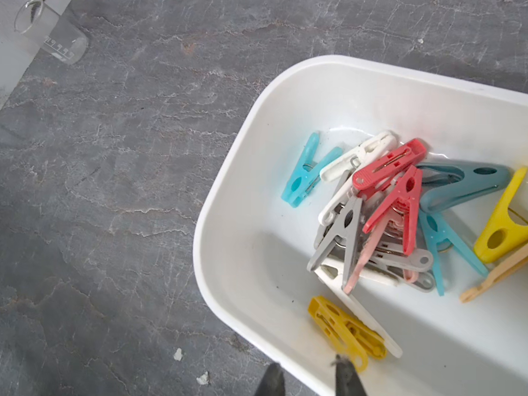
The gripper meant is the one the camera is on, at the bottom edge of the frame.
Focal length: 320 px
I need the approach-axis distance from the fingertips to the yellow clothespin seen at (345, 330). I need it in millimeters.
around 79 millimeters
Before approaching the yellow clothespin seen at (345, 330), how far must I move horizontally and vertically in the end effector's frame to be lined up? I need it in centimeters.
2.5 centimeters to the right / 6.4 centimeters down
